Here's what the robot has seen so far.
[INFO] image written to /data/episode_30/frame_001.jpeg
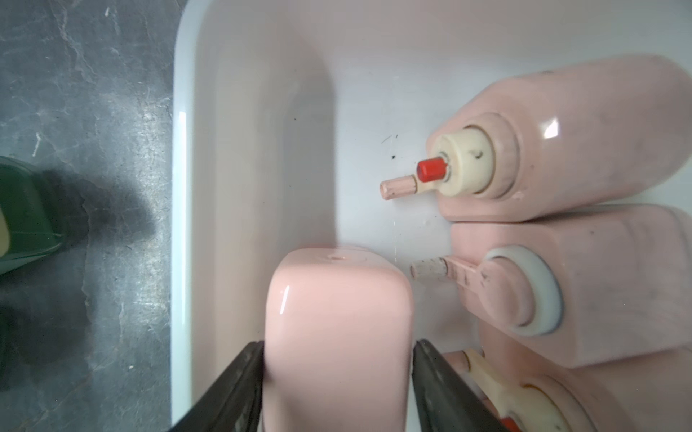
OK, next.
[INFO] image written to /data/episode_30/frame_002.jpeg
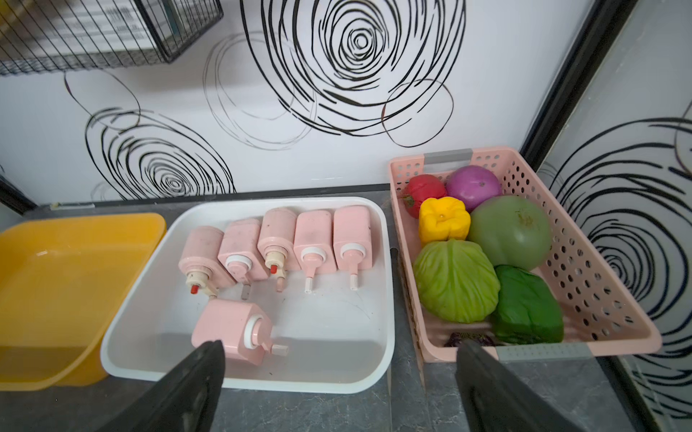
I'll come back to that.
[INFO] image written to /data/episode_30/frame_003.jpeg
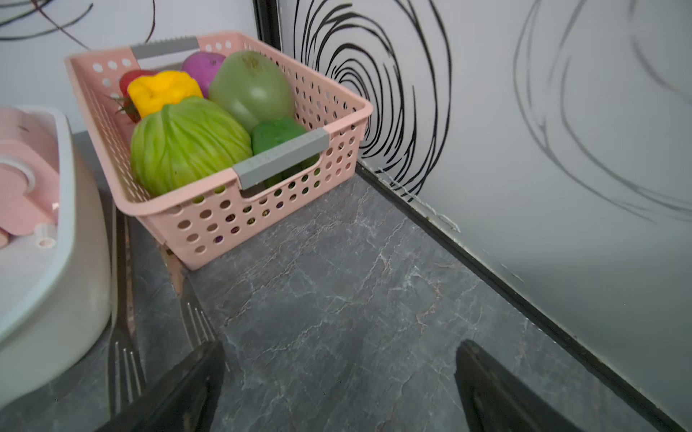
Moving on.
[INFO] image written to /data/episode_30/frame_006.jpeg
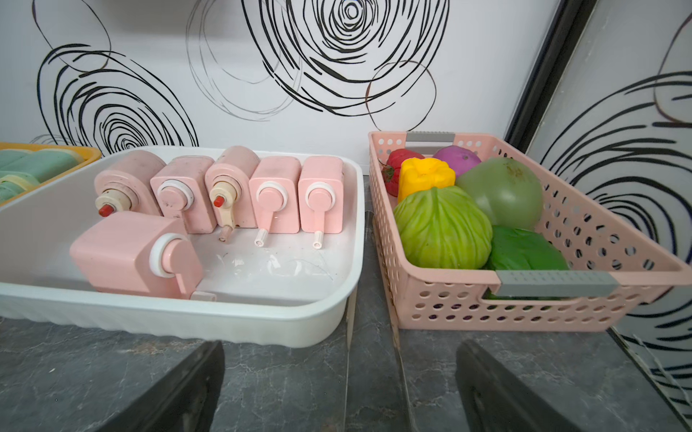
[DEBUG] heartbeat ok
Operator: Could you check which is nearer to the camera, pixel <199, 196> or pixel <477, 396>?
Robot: pixel <477, 396>
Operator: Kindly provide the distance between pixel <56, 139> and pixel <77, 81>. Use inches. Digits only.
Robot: 5.9
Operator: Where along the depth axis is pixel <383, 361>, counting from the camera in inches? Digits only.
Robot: 7.9
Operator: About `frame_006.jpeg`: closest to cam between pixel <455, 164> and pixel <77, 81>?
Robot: pixel <455, 164>
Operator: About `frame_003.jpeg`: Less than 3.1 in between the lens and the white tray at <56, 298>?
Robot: No.
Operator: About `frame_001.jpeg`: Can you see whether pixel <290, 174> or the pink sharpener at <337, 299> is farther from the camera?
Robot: pixel <290, 174>
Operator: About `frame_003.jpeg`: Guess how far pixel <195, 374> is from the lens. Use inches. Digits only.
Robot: 3.0
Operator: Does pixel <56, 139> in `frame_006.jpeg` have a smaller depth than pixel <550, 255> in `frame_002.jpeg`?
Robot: No.
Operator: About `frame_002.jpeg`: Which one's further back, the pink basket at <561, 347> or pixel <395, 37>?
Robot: pixel <395, 37>
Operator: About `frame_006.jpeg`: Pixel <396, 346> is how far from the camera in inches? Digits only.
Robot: 8.3
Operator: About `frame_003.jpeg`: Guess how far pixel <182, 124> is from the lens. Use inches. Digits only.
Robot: 7.6
